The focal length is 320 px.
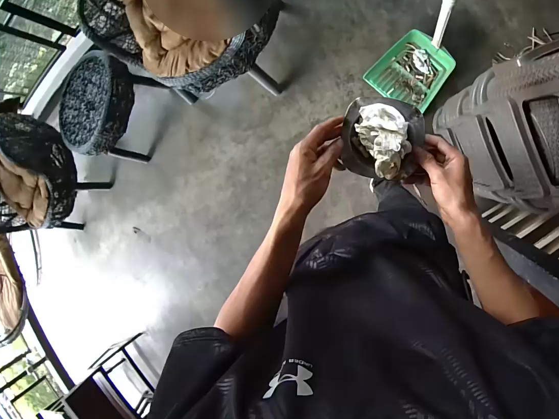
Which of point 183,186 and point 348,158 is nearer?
point 348,158

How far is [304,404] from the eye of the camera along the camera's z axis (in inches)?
7.67

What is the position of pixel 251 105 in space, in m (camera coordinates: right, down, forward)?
(-0.160, -0.514, 1.531)

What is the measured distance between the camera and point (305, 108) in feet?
4.351

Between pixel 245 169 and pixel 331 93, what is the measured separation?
0.524m

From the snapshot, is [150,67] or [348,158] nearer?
[348,158]

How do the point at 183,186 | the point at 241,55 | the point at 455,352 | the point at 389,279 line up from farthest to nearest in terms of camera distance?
1. the point at 183,186
2. the point at 241,55
3. the point at 389,279
4. the point at 455,352

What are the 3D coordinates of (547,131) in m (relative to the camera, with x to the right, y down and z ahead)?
(0.481, -0.140, 0.406)

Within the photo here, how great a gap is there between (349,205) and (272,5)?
2.864 ft

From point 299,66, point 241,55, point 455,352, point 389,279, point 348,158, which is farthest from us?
point 299,66

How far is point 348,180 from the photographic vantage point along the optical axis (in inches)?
51.72

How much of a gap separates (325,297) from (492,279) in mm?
214

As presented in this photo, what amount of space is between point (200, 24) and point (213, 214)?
0.899 meters

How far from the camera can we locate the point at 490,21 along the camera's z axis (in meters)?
0.998

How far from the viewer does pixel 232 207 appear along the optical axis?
1.501 meters

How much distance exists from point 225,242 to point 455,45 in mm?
1392

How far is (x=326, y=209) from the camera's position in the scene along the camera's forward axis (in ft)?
4.570

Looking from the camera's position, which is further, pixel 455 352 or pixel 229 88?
pixel 229 88

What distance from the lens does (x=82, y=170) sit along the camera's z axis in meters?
1.758

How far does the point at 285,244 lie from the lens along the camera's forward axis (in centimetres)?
37.5

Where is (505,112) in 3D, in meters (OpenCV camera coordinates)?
(0.438, -0.192, 0.480)

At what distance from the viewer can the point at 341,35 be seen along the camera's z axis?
1.262 m

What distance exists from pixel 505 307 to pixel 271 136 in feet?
3.768
